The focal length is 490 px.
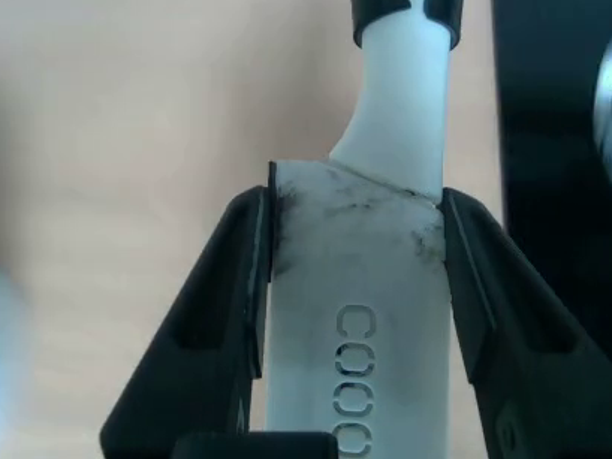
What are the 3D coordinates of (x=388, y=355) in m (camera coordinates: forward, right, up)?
(0.121, 0.020, -0.031)

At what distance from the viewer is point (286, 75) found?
37.8cm

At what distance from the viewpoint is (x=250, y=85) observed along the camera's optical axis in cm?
37.6

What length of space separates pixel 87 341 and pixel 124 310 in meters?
0.030

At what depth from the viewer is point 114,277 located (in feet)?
1.097

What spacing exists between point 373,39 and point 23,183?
0.322 metres

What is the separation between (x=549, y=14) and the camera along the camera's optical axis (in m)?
0.387

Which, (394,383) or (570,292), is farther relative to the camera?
(570,292)

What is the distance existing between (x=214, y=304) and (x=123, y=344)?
252mm

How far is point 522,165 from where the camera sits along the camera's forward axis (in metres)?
0.350

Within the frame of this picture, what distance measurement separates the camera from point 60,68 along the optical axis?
393mm

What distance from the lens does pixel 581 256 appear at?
0.329 meters

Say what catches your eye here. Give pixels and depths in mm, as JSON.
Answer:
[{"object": "knife", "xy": [358, 320], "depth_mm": 122}]

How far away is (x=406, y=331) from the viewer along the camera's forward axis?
4.78 inches

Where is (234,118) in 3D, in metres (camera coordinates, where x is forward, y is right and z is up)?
(0.367, -0.054, 0.084)

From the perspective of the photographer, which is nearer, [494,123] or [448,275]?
[448,275]

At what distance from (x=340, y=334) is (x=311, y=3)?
0.349 m
